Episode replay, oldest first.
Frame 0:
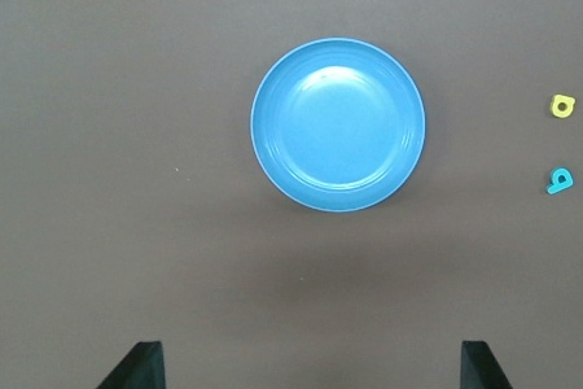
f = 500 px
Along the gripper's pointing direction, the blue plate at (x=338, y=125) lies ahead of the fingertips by 43.0 cm.
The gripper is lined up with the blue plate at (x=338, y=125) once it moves 0.1 cm to the right and 6.8 cm up.
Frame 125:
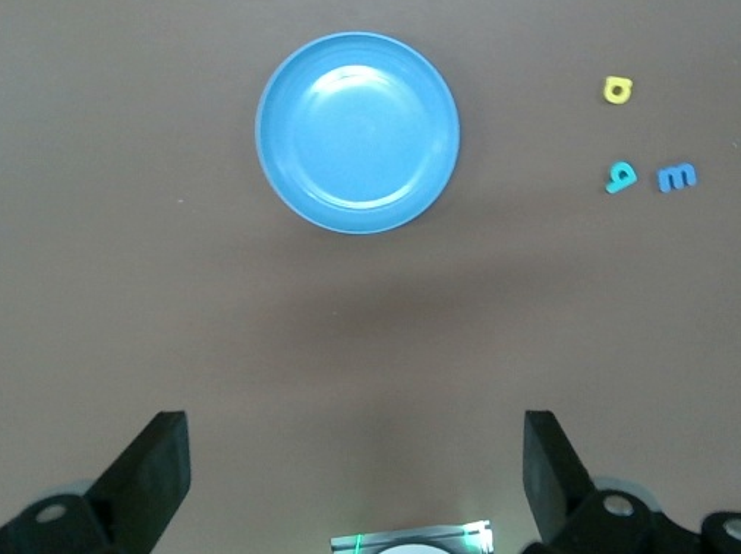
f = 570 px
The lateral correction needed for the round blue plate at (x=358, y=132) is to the left.
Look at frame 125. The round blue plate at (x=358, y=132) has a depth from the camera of 57.2 cm.
